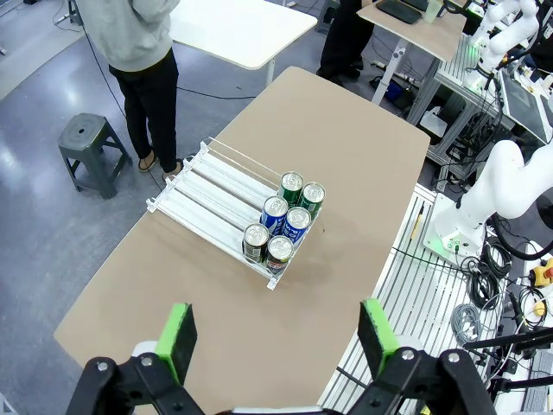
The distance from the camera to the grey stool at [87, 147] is 54.2 inches.
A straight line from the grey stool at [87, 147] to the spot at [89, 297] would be 41.8 inches long.
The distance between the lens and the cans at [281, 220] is 26.2 inches.
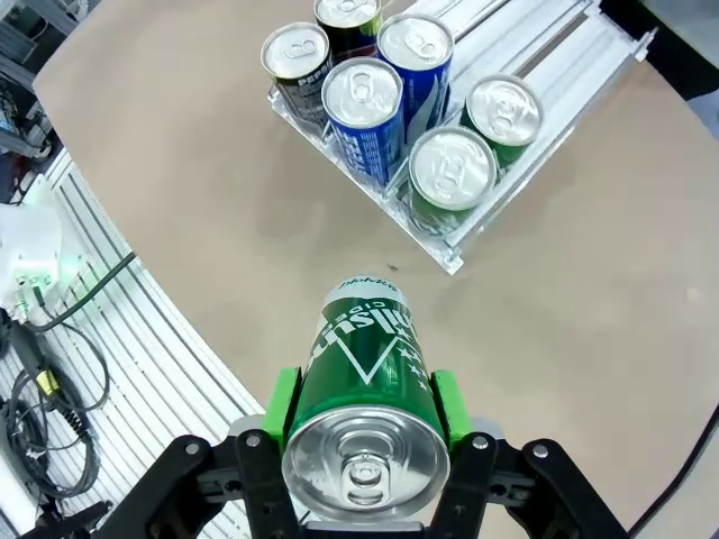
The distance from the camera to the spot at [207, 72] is 16.0 inches.
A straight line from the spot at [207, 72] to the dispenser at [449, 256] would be 13.5 inches long.
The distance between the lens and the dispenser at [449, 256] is 13.9 inches.
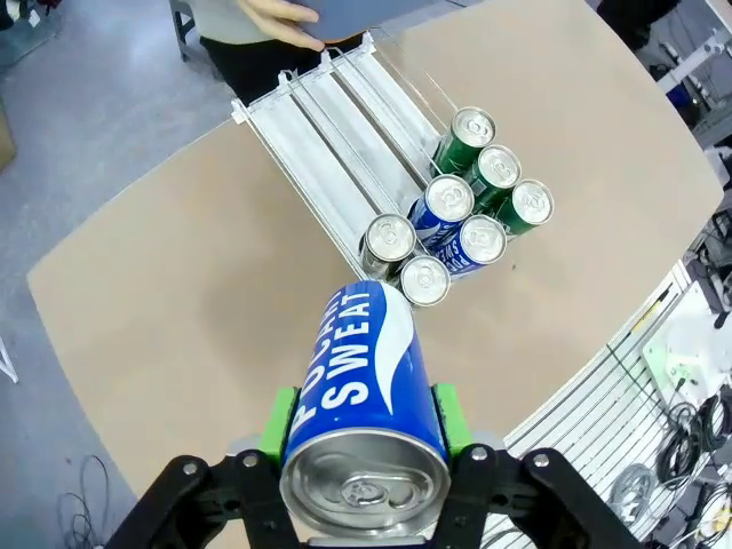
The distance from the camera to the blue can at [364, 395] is 4.4 inches.
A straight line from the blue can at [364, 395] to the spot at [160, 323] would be 18.9 inches long.
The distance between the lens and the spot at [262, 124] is 21.5 inches.
